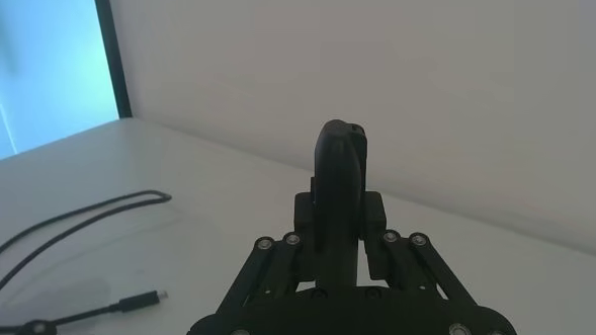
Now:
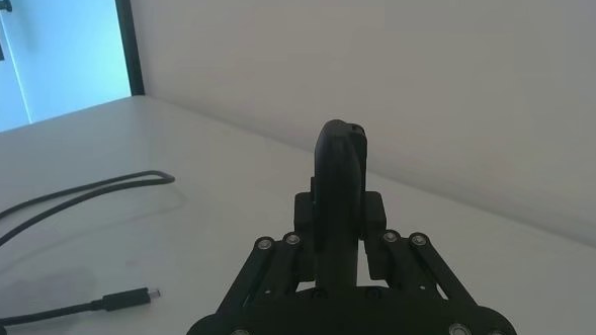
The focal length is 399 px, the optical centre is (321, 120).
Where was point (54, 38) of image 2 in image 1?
[37, 63]
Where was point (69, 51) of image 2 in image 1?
[53, 75]
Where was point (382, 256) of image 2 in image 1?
on the gripper
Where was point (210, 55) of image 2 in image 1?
[195, 79]
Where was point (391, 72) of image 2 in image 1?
[357, 93]
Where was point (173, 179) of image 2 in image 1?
[170, 198]
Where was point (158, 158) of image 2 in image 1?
[152, 178]
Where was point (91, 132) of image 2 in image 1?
[86, 156]
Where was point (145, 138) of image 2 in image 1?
[138, 159]
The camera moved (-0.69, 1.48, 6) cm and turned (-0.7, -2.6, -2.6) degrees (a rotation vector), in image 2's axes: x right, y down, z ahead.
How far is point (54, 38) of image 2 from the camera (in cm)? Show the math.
In image 1: (37, 63)
Lens distortion: small
Without the rotation = (37, 63) rotated by (0.7, 2.6, 2.6) degrees = (66, 48)
Shift in x = 66 - 54 = 12 px
Pixels from centre = 66 - 321 = -255 px
Depth = (focal length × move right - pixels from centre × move ahead) / shift = (399 × (-0.69) - (-255) × 6) / 12 = (-275.31 - (-1530)) / 12 = 1254.69 / 12 = 104.6 cm
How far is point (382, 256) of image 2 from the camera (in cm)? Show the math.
In image 1: it moves with the camera, so can't triangulate
Depth by eye ≈ 14.6 cm
